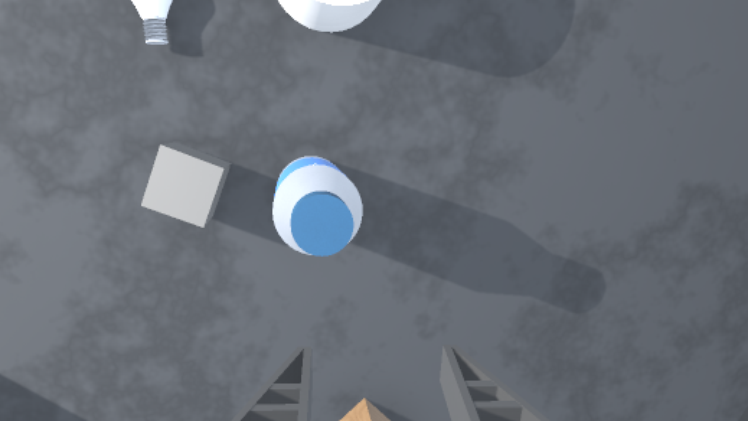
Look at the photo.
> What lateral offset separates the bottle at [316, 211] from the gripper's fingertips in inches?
0.7 to the left
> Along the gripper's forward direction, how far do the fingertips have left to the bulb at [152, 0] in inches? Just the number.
9.1
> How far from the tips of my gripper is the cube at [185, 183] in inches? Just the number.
8.8
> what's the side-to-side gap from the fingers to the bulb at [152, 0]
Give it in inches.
4.6 to the left
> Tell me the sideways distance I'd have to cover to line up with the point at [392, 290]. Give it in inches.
1.4 to the right
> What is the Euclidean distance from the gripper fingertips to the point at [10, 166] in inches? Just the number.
12.6
